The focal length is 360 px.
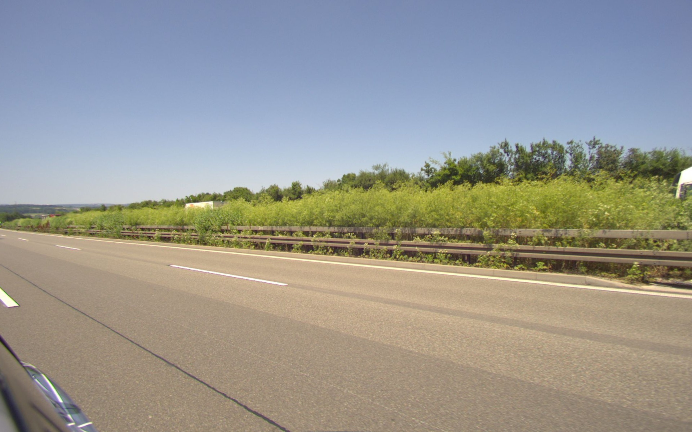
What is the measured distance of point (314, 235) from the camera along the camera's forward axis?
1531 cm

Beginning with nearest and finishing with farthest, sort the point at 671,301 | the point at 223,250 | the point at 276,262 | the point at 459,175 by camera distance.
the point at 671,301 → the point at 276,262 → the point at 223,250 → the point at 459,175

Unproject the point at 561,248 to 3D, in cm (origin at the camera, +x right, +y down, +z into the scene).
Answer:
(534, 78, 871)

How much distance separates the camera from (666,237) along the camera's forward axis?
300 inches

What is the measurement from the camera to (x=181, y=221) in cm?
2239

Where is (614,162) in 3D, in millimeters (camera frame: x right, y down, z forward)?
(21949, -4033, 28807)

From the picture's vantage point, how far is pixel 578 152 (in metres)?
30.8

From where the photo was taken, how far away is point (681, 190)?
845cm

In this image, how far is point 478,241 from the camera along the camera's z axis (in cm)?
1072

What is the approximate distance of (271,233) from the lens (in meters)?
17.2

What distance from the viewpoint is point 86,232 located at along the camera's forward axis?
36512 mm

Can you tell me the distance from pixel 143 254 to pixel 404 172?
104 ft

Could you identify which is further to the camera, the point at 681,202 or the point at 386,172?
the point at 386,172

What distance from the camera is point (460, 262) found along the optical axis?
10.8m

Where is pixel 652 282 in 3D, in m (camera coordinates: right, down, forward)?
(6.87, 1.45, 7.93)

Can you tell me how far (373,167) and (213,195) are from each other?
1573 inches

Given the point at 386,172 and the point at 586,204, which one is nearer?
the point at 586,204

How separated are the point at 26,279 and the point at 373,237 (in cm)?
1099

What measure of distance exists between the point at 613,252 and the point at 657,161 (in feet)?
89.8

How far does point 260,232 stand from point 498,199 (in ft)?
36.6

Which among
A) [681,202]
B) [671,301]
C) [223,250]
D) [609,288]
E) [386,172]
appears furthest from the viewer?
[386,172]

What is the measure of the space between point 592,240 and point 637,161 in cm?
2647

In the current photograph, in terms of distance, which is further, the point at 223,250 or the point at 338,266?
the point at 223,250
